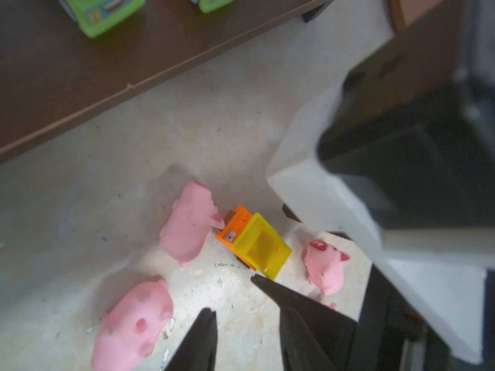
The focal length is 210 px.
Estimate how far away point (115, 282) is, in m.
0.128
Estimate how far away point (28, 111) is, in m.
0.078
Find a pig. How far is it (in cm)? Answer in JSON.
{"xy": [133, 325], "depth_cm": 11.2}
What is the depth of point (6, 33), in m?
0.075
